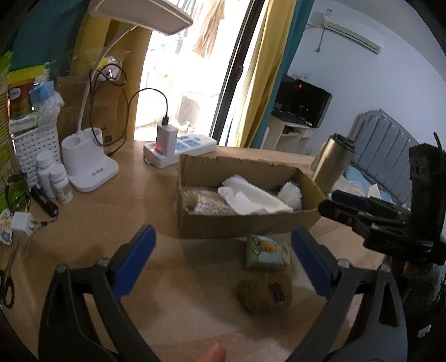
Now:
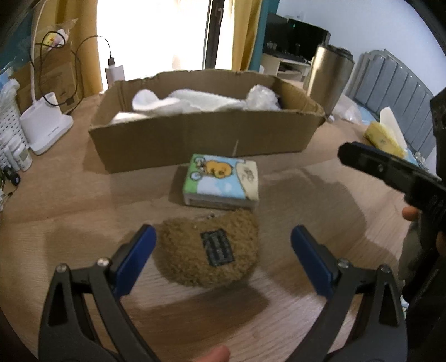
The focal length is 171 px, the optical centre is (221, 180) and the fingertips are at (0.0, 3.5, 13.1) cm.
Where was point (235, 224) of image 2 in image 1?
[282, 279]
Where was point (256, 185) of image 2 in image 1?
[289, 256]
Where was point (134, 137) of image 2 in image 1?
[220, 224]
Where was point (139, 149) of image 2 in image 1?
[217, 230]
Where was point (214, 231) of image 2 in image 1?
[273, 284]
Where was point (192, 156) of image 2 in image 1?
[250, 236]
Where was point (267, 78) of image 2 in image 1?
[292, 169]
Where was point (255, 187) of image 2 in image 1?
[288, 258]
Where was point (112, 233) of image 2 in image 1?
[195, 286]
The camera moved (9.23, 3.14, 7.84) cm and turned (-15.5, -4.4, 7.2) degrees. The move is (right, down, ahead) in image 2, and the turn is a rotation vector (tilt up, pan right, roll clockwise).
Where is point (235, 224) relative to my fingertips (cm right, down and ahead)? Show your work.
In image 1: (282, 279)
Lens distortion: too large to triangulate
Estimated depth: about 11.6 cm
Right of the camera = (x - centre x) * depth / focal length = (235 - 221) * 11.6 / 171 = 0.9 cm
Down from the camera = (y - centre y) * depth / focal length = (224 - 180) * 11.6 / 171 = 3.0 cm
From the fingertips = (right, down, depth) - fingertips = (0.9, 3.0, 11.6) - (0.0, 3.5, 13.1) = (0.9, -0.5, -1.5) cm
Between the fingers? yes
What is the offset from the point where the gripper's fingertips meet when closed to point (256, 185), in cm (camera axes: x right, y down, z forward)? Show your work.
In image 1: (289, 256)
Lens distortion: too large to triangulate
Estimated depth: about 14.6 cm
Right of the camera = (x - centre x) * depth / focal length = (256 - 221) * 14.6 / 171 = 3.0 cm
Down from the camera = (y - centre y) * depth / focal length = (185 - 180) * 14.6 / 171 = 0.4 cm
From the fingertips = (right, down, depth) - fingertips = (3.0, 0.4, 14.6) - (0.0, 3.5, 13.1) = (3.0, -3.1, 1.5) cm
Between the fingers? no
